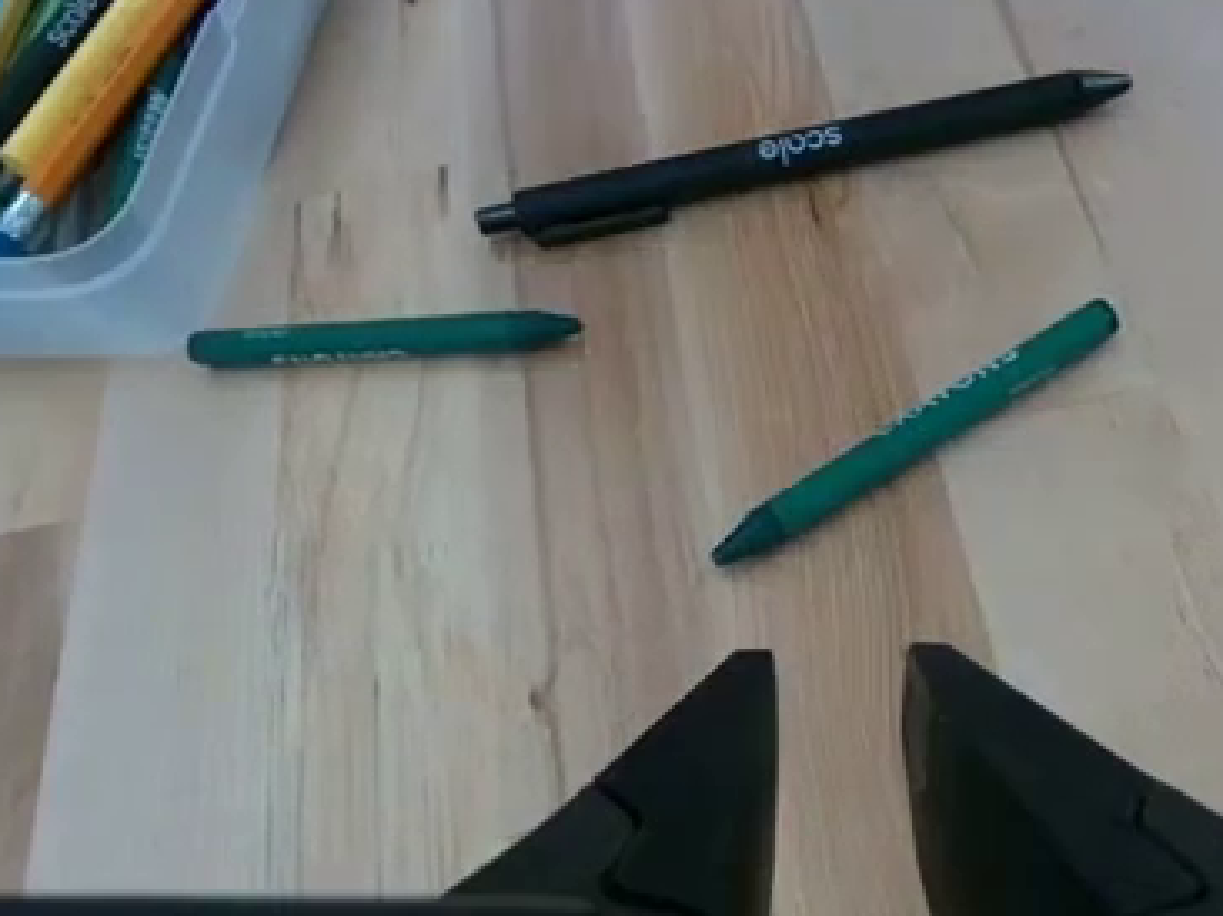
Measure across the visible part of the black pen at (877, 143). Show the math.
Actual span: about 14.5 cm
Edges: (481, 230), (1127, 89)
Apparent span = sqrt((1127 - 481)^2 + (230 - 89)^2) = 661 px
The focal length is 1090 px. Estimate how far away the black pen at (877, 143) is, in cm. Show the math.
Distance from the camera = focal length * actual span / apparent span = 1090 * 14.5 / 661 = 23.9 cm
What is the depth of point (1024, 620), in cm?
18.4
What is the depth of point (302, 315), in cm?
24.3
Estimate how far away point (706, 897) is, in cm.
6.0
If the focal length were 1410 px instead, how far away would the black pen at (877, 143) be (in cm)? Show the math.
Distance from the camera = focal length * actual span / apparent span = 1410 * 14.5 / 661 = 30.9 cm
